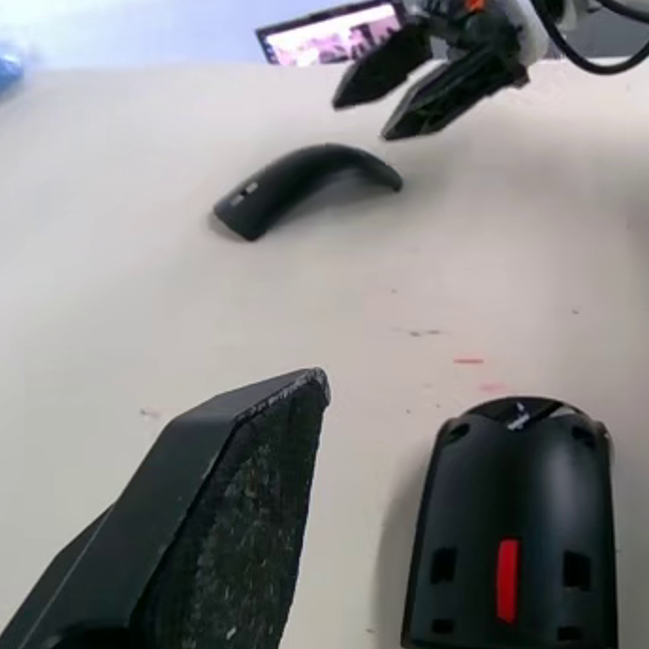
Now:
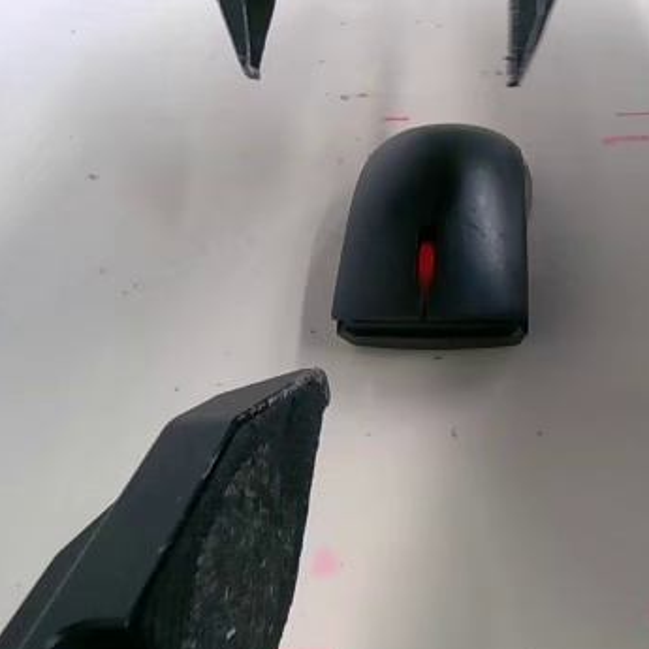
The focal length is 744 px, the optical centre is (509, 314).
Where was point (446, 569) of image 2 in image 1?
out of view
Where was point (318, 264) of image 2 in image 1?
[380, 536]
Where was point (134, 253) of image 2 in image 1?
hidden
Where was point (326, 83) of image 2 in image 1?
[397, 317]
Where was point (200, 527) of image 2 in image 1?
on the gripper
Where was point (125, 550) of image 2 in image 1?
on the gripper
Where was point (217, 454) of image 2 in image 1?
on the gripper
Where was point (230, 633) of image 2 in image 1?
on the gripper
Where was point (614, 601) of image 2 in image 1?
out of view
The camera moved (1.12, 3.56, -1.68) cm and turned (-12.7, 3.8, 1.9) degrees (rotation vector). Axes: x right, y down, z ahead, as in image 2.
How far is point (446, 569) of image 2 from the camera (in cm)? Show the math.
In image 1: out of view, so can't triangulate
Depth by eye ≈ 18.1 cm
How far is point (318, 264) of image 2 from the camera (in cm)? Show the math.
In image 1: (380, 536)
Lens distortion: small
With the camera's turn undone = (380, 536) rotated by (12.7, -3.8, -1.9) degrees = (339, 371)
Parallax in y = 371 − 264 = 107 px
Pixels from centre = 371 − 314 = 57 px
Depth = (focal length × move down − pixels from centre × move ahead) ÷ parallax = (744 × 3.56 − 57 × (-1.68)) ÷ 107 = (2648.64 − (-95.76)) ÷ 107 = 2744.4 ÷ 107 = 25.6 cm
